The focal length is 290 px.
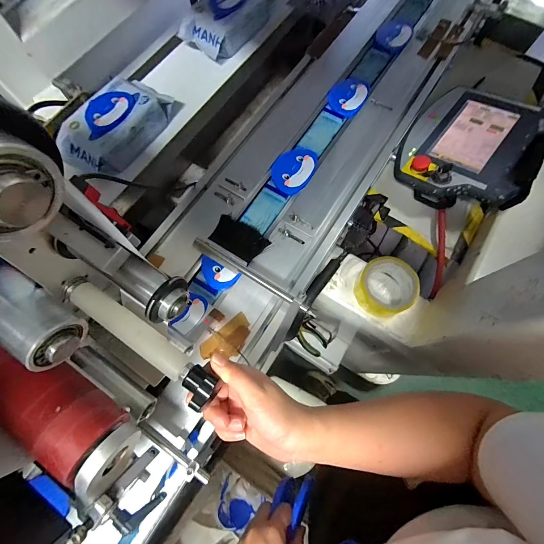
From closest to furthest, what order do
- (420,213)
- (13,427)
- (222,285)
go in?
1. (13,427)
2. (222,285)
3. (420,213)

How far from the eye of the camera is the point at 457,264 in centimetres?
49.5

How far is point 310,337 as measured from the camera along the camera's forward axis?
0.766 metres

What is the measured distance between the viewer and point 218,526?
912 mm

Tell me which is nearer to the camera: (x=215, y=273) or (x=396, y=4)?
(x=215, y=273)

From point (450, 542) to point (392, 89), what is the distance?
0.656 metres

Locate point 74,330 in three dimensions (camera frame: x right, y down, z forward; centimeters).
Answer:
(-9.8, 2.9, 14.5)

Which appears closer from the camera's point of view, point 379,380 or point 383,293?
point 383,293

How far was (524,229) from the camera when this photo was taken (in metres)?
0.450

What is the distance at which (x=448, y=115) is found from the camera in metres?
0.526

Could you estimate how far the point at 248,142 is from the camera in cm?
52.9

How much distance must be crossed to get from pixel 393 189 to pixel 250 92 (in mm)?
487

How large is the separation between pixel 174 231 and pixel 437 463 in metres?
0.454

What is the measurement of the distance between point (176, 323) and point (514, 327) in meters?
0.382

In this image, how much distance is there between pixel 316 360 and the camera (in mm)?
766

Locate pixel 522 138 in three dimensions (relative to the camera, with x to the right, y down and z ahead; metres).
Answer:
(0.411, -0.218, 0.480)

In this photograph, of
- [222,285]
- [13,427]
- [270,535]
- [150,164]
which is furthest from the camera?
[150,164]

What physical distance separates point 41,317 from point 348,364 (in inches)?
41.30

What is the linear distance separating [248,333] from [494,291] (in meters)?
0.316

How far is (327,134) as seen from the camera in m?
0.538

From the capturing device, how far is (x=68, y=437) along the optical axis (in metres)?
0.216

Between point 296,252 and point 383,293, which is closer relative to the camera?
point 296,252

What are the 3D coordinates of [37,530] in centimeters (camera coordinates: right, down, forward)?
(-16.6, 18.3, 20.6)
